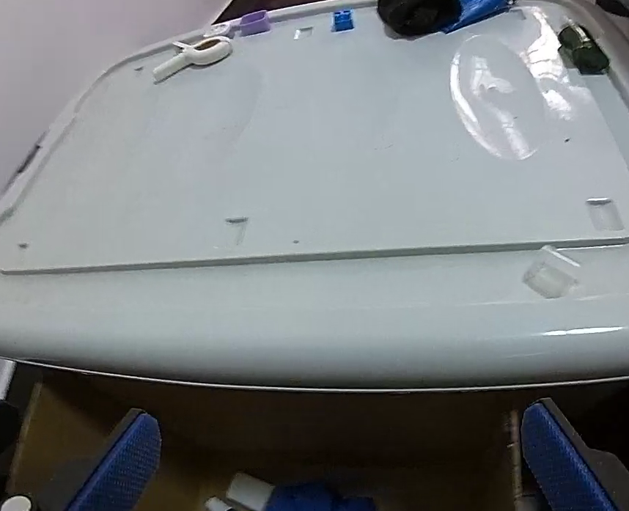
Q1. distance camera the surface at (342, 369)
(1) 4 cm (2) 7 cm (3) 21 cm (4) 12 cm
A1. 3

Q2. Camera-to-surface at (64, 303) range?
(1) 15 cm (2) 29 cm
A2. 2

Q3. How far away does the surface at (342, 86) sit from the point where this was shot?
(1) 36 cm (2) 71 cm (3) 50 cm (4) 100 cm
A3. 1

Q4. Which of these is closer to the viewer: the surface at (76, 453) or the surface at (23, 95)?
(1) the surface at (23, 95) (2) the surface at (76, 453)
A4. 2

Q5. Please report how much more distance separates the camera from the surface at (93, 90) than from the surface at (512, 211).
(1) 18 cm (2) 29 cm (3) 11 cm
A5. 2

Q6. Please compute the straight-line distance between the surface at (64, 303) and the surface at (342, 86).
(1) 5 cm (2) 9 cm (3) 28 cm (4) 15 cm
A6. 3

